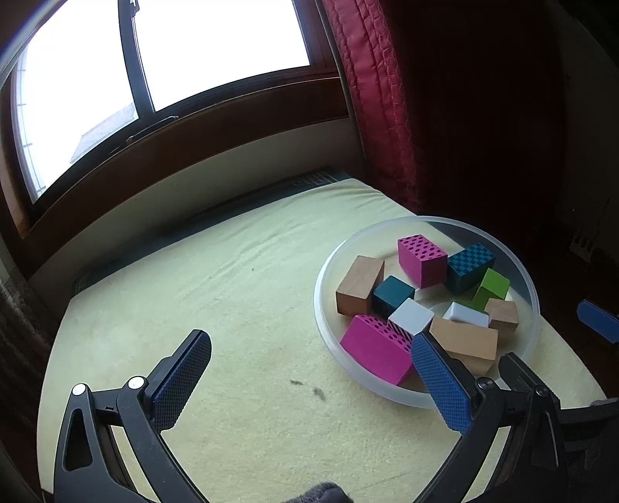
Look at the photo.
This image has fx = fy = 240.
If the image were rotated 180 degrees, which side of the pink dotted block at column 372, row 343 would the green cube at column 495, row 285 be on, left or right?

left

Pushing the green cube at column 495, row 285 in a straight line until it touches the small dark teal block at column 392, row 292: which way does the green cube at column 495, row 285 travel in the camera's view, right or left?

left

